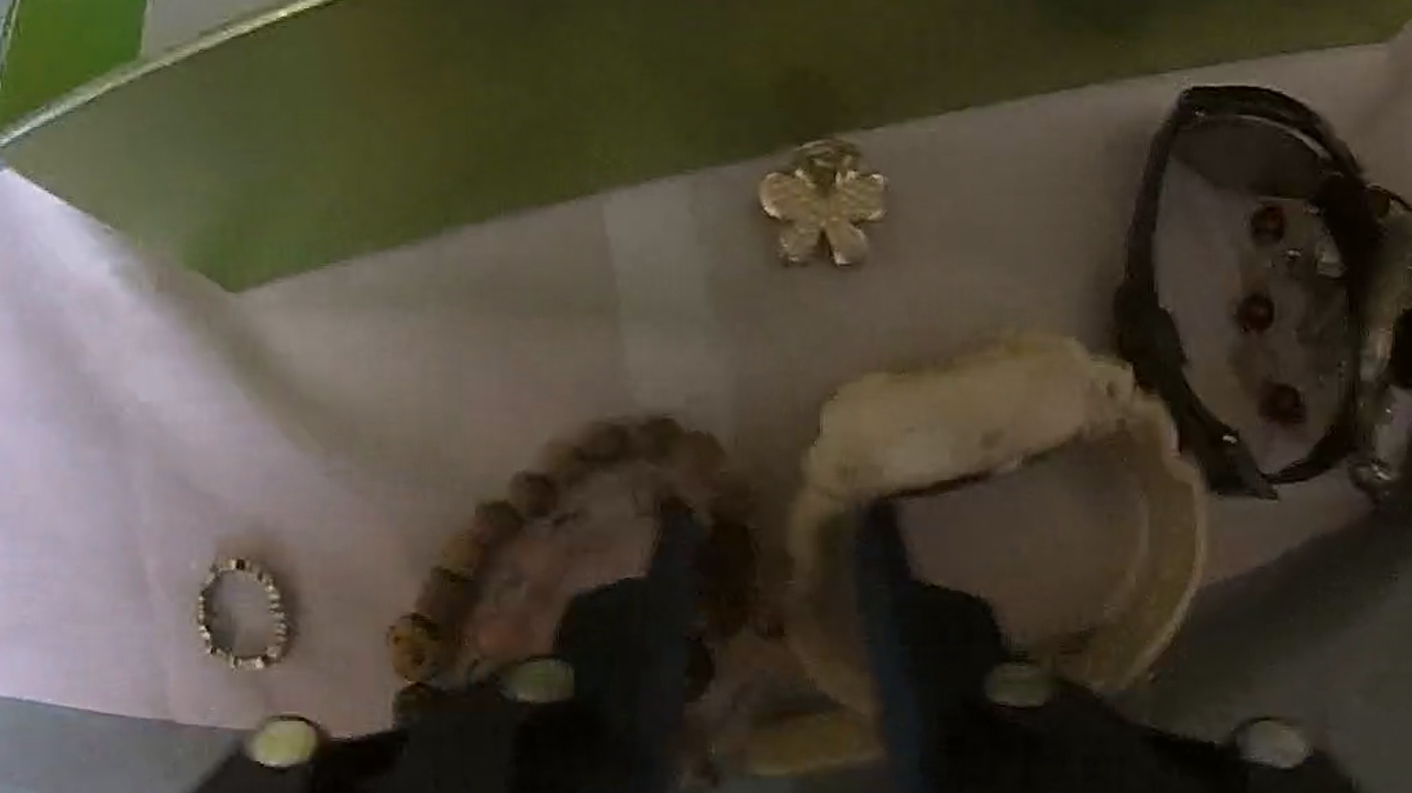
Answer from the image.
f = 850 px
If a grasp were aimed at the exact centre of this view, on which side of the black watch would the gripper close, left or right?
left
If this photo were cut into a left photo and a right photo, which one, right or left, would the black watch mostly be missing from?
left
